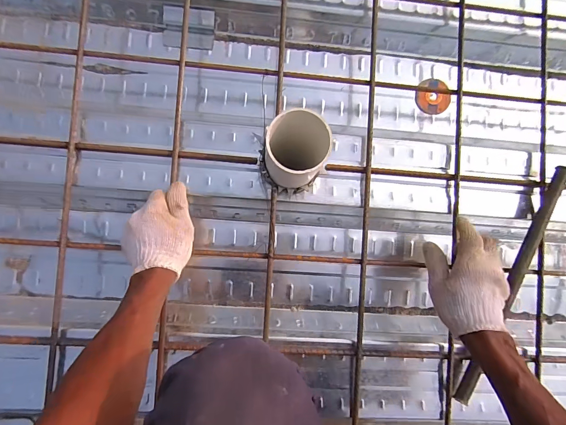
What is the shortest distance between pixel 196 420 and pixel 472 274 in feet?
1.22

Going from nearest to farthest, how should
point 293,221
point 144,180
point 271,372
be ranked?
point 271,372 → point 144,180 → point 293,221

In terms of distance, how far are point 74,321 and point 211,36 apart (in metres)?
0.51

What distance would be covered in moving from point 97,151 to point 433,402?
65.4cm

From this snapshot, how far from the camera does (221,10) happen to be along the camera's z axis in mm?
551

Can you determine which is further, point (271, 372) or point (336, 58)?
point (336, 58)

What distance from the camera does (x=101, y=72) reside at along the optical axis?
0.56m

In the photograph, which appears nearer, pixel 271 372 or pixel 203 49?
pixel 271 372

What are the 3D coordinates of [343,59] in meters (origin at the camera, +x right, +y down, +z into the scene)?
(0.109, -0.276, 0.587)

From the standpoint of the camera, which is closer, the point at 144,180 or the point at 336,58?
the point at 144,180

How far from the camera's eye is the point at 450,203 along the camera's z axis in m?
0.53

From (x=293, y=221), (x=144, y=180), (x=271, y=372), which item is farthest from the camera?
(x=293, y=221)

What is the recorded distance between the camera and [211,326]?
51.2 cm

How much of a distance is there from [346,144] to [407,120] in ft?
0.50

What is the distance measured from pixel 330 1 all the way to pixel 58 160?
500mm

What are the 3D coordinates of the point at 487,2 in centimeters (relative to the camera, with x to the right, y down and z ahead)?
(37.4, -38.4, 59.8)

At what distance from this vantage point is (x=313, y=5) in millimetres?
553

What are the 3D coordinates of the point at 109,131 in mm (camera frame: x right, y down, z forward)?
(-267, -124, 503)

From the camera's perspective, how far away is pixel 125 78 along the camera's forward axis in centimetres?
55.3

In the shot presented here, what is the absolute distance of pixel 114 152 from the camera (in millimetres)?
492

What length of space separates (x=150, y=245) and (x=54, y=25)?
0.44 m

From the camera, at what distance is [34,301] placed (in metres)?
0.51

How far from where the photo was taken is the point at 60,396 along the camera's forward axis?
273 mm
